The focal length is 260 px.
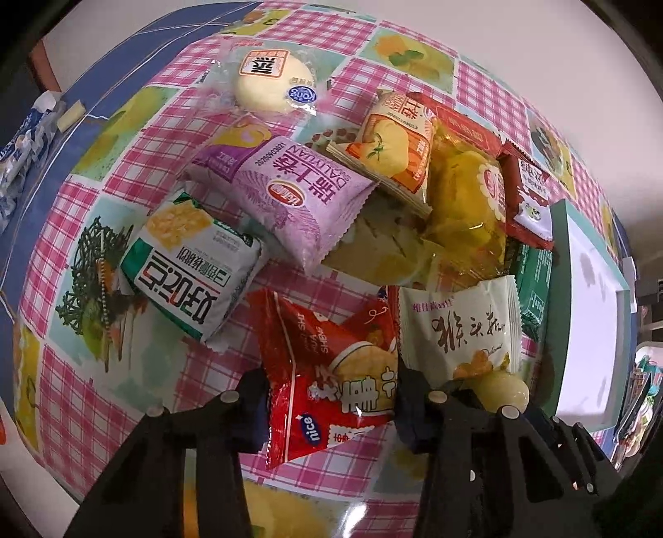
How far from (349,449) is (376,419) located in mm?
56

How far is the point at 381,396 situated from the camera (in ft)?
0.282

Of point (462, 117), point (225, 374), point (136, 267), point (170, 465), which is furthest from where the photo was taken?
point (462, 117)

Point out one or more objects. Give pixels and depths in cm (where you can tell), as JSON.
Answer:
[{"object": "red packet", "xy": [327, 373], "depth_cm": 8.5}, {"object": "checked tablecloth", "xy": [83, 397]}, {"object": "lilac packet", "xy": [298, 195], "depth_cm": 11.0}]

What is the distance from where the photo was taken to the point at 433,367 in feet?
0.407

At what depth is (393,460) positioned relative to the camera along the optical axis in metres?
0.125

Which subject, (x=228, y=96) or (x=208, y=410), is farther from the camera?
(x=228, y=96)

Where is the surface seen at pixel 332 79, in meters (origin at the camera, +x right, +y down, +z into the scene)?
(0.002, -0.189, 0.179)

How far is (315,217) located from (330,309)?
0.051 metres

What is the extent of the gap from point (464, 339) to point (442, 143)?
130 millimetres

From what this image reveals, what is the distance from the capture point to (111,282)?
0.375ft

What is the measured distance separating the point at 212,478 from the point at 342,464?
101 mm

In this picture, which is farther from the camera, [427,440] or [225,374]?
[225,374]

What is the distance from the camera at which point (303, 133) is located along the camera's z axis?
15.9 cm

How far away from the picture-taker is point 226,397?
0.252 feet

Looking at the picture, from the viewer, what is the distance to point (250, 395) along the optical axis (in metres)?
0.079

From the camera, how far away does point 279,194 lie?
10.8 centimetres

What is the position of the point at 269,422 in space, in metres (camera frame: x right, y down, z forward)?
(-0.022, 0.051, 0.082)
